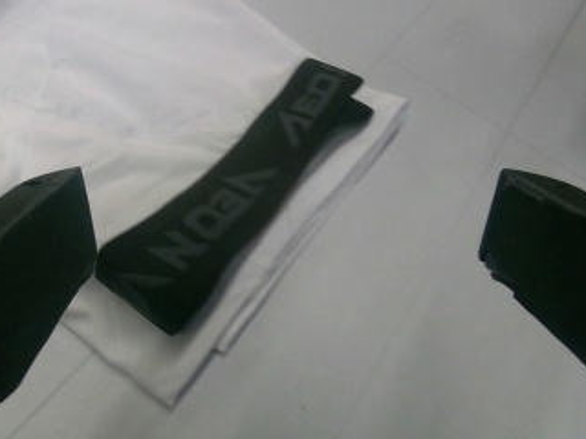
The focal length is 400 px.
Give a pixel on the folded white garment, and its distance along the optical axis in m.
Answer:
[57, 90], 0.189 m

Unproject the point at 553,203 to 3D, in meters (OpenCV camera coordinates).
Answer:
(0.046, -0.003, 0.074)

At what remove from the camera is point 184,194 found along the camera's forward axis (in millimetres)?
164

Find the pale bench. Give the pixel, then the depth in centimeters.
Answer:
(440, 110), 24.9 centimeters

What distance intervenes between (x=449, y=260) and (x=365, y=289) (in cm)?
4.8

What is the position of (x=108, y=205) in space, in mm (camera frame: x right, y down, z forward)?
(-76, -6, 158)

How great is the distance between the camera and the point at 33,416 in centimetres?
13.1

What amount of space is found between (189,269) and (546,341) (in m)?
0.166

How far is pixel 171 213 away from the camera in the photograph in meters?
0.152

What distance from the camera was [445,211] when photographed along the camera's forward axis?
0.701ft

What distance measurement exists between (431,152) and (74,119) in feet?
0.619

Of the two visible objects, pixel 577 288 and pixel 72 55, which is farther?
pixel 72 55

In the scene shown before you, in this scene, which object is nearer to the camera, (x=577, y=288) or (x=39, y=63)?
(x=577, y=288)

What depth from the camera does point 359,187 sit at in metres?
0.209

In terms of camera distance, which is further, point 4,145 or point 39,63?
point 39,63

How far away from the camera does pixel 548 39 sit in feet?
1.019

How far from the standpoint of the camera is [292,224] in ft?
0.594

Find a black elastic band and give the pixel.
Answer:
(240, 196)

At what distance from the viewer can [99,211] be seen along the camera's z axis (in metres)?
0.156
